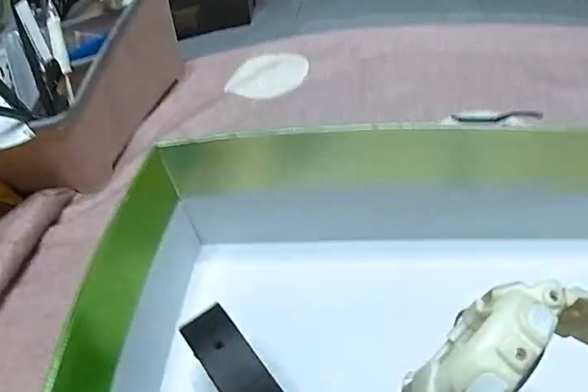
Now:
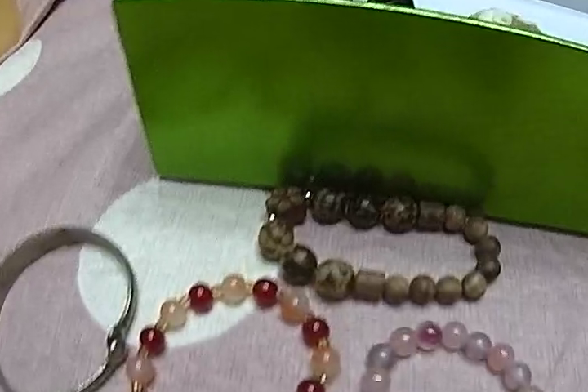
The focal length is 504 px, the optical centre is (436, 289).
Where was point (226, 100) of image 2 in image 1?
out of view
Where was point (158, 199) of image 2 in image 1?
out of view
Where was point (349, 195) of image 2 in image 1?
out of view
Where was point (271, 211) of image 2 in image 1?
out of view
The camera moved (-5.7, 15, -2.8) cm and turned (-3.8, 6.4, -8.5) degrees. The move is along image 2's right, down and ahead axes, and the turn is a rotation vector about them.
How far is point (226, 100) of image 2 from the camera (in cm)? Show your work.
Match in image 1: out of view, so can't triangulate
Depth: about 13.1 cm
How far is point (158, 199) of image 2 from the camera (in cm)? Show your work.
Match in image 1: out of view, so can't triangulate
Depth: about 15.4 cm
